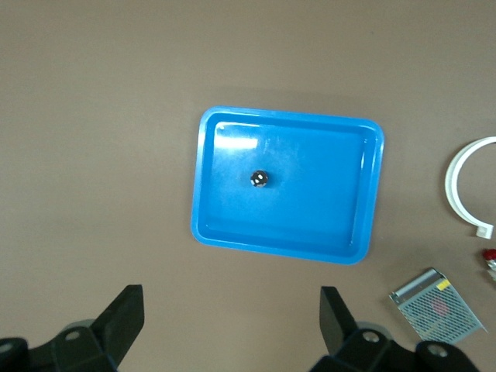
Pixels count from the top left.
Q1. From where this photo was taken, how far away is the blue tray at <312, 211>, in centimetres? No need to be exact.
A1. Roughly 58 centimetres.

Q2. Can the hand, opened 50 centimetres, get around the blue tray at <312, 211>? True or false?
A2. true

